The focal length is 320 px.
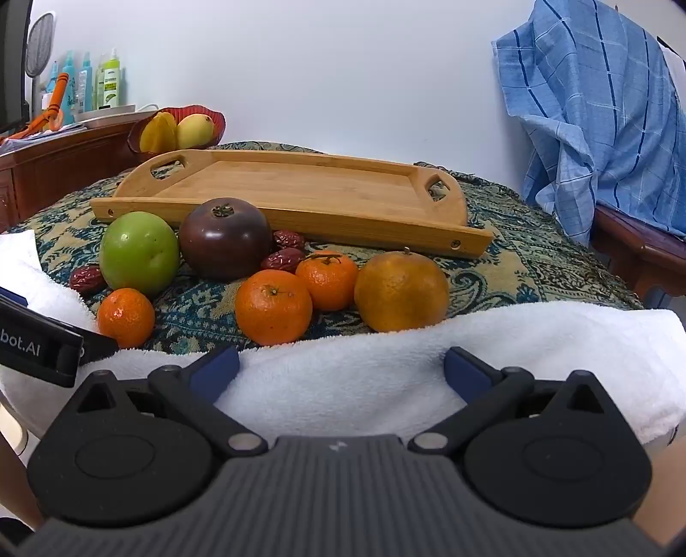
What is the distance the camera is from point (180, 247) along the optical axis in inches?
7.71

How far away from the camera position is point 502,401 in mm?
70

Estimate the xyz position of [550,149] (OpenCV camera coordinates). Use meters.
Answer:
(0.523, -0.307, 0.623)

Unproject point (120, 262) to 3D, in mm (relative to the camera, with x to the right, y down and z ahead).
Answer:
(-131, -7, 159)

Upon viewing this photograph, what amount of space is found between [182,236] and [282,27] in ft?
2.408

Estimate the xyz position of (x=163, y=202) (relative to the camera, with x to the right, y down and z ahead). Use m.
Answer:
(-0.155, -0.062, 0.245)

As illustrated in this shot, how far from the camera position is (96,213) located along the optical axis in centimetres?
25.4

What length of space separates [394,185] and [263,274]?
0.932 ft

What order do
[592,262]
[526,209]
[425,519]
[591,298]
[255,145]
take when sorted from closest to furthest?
[425,519], [591,298], [592,262], [526,209], [255,145]

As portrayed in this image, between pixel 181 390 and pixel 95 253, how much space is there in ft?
0.758

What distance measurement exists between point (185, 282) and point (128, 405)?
6.05 inches

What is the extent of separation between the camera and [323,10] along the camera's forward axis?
1.945ft

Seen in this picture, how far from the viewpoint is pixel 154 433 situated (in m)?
0.053

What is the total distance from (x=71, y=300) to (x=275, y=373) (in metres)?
0.150

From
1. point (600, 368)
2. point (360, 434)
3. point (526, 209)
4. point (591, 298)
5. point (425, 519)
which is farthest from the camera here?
point (526, 209)

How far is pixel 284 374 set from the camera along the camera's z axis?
0.128 m

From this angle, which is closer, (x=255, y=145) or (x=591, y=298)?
(x=591, y=298)

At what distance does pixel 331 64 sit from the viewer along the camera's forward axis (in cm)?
66.4

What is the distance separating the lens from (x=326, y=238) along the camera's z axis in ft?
0.831

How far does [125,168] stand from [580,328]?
80.6cm

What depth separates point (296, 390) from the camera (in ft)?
0.400

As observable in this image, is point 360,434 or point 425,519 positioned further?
point 360,434

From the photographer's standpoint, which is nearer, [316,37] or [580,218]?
[580,218]
